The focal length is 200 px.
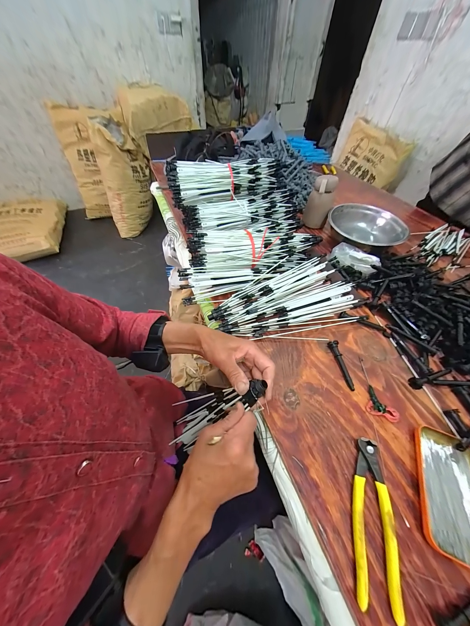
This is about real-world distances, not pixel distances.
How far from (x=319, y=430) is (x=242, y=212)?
557mm

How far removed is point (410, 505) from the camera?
27.5 centimetres

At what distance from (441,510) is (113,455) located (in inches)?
16.52

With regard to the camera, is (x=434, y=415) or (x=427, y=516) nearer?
(x=427, y=516)

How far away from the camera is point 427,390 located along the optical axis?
0.37 meters

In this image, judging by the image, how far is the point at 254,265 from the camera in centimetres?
50.4

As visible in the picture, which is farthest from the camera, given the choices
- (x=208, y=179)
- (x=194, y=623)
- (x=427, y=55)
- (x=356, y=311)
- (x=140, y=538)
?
(x=427, y=55)

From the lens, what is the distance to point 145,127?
1779 millimetres

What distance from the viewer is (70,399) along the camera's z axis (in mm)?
190

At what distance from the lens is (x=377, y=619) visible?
0.715ft

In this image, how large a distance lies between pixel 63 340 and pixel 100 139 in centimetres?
227.1

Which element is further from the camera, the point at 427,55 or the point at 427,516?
the point at 427,55

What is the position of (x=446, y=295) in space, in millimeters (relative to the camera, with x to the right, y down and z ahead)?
(503, -42, 482)

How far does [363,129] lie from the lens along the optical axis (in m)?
1.72

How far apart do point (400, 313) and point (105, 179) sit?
245.2 centimetres

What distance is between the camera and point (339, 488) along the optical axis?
28.4 centimetres

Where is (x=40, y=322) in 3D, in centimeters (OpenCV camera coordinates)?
(-18.6, 0.9, 19.4)

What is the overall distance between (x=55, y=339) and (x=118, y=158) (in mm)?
2182

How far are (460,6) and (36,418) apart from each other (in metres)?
2.57

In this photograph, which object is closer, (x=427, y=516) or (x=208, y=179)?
(x=427, y=516)

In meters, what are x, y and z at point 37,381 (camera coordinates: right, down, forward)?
(-0.168, 0.058, 0.173)

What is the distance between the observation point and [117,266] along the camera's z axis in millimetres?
1877

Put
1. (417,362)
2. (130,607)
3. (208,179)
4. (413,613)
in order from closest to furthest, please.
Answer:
(130,607), (413,613), (417,362), (208,179)
